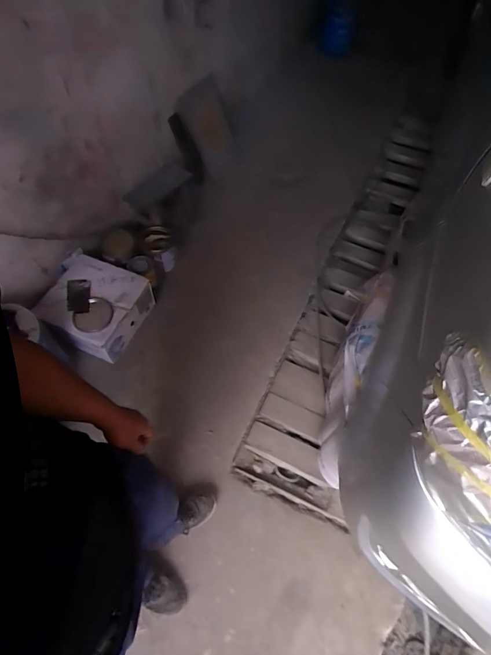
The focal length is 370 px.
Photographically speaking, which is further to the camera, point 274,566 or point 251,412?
point 251,412

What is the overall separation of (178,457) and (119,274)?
75.9 cm

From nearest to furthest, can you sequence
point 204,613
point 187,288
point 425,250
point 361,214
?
1. point 425,250
2. point 204,613
3. point 187,288
4. point 361,214

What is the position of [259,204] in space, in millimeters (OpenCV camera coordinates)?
(68, -616, 1863)

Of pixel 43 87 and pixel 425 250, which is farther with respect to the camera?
pixel 43 87

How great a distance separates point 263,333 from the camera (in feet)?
5.367

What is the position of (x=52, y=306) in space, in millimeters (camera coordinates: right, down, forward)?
(-741, -81, 1432)

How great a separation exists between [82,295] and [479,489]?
4.597ft

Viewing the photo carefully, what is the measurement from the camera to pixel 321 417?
1441 mm

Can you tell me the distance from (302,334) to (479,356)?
119.3 centimetres

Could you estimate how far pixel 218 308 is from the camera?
1.688 meters

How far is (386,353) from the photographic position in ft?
2.885

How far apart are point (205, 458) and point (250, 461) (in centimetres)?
16.9

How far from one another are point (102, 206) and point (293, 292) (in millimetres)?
919

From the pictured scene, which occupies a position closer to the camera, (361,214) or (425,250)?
(425,250)

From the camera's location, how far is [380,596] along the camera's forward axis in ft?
3.869

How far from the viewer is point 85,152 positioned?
1377mm

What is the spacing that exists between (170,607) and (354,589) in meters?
0.573

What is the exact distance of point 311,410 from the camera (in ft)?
4.781

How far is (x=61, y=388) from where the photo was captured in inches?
19.73

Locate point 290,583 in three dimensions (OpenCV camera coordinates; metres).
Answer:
(0.144, 0.814, 1.182)

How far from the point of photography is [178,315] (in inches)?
65.03

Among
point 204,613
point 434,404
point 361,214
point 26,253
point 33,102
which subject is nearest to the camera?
point 434,404
